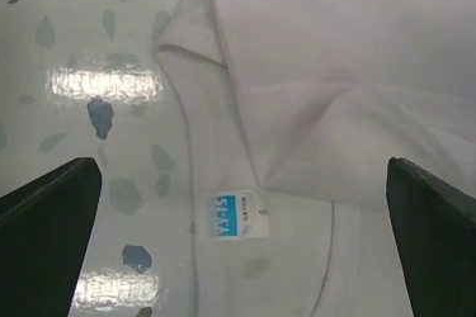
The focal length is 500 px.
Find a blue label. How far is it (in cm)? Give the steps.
Position in the image: (225, 203)
Opposite edges: (227, 195), (227, 236)
Apparent span = 236 - 195 = 41 px
Real span ~ 2.0 cm
Distance from the camera = focal length * real span / apparent span = 500 * 2.0 / 41 = 24.4 cm
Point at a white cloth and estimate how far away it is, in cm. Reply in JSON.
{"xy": [312, 74], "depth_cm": 26.6}
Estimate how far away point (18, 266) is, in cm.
9.9
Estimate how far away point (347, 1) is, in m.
0.27
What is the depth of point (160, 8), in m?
0.26
